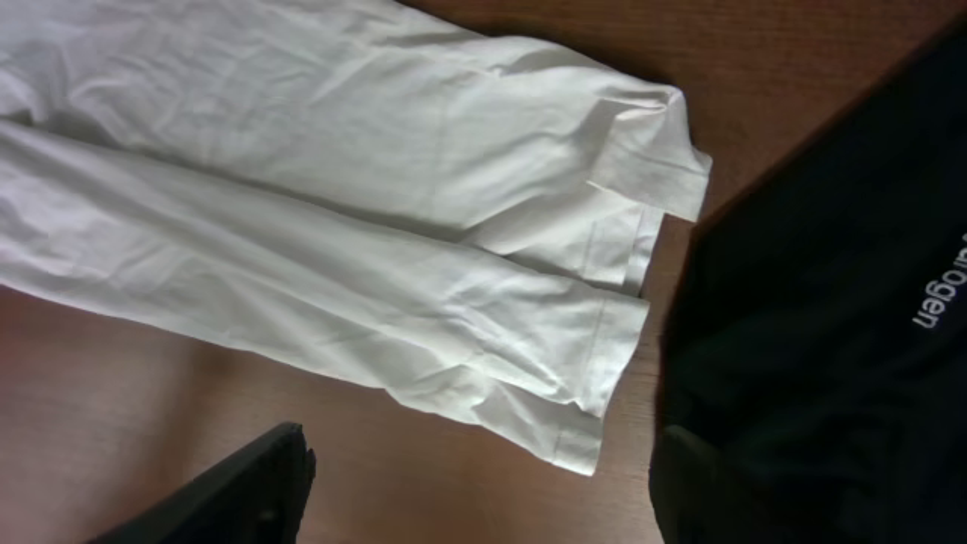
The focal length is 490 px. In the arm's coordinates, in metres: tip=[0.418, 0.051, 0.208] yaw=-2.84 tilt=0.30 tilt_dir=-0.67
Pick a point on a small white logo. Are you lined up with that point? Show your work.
Small white logo: at (942, 289)
Where the gripper would land: (540, 264)
Error right in the image ~ 0.208 m
Error up in the image ~ -0.003 m
Image right, in the arm's axes = (cos(yaw), sin(yaw)) = (cos(-2.84), sin(-2.84)) = (-0.955, -0.297)
Image up, in the arm's axes = (-sin(yaw), cos(yaw)) = (0.297, -0.955)
Move = error right * image right + error up * image up = 0.208 * (-0.955, -0.297) + (-0.003) * (0.297, -0.955) = (-0.200, -0.059) m
New position = tip + move = (0.418, 0.051) + (-0.200, -0.059) = (0.218, -0.008) m
Length of the move = sqrt((-0.200)**2 + (-0.059)**2) = 0.209 m
Lined up (within 0.02 m)? 0.209 >= 0.02, so no
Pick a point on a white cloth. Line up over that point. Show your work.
White cloth: at (324, 150)
Where the gripper would land: (540, 264)
Error right in the image ~ -0.141 m
Error up in the image ~ 0.069 m
Image right, in the arm's axes = (cos(yaw), sin(yaw)) = (cos(-2.84), sin(-2.84)) = (-0.955, -0.297)
Image up, in the arm's axes = (-sin(yaw), cos(yaw)) = (0.297, -0.955)
Move = error right * image right + error up * image up = -0.141 * (-0.955, -0.297) + 0.069 * (0.297, -0.955) = (0.155, -0.024) m
New position = tip + move = (0.418, 0.051) + (0.155, -0.024) = (0.573, 0.027) m
Length of the move = sqrt(0.155**2 + (-0.024)**2) = 0.157 m
Lined up to begin with (within 0.02 m)? 0.157 >= 0.02, so no
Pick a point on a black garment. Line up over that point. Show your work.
Black garment: at (813, 386)
Where the gripper would land: (540, 264)
Error right in the image ~ 0.155 m
Error up in the image ~ -0.061 m
Image right, in the arm's axes = (cos(yaw), sin(yaw)) = (cos(-2.84), sin(-2.84)) = (-0.955, -0.297)
Image up, in the arm's axes = (-sin(yaw), cos(yaw)) = (0.297, -0.955)
Move = error right * image right + error up * image up = 0.155 * (-0.955, -0.297) + (-0.061) * (0.297, -0.955) = (-0.166, 0.012) m
New position = tip + move = (0.418, 0.051) + (-0.166, 0.012) = (0.252, 0.063) m
Length of the move = sqrt((-0.166)**2 + 0.012**2) = 0.166 m
Lined up to begin with (within 0.02 m)? 0.166 >= 0.02, so no
